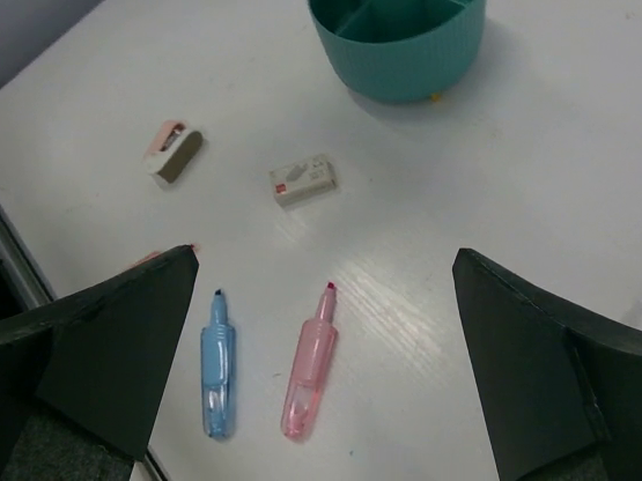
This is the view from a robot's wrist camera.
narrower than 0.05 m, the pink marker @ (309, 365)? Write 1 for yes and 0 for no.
1
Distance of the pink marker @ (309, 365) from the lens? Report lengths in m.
approximately 0.338 m
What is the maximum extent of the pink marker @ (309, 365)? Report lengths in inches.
approximately 4.6 in
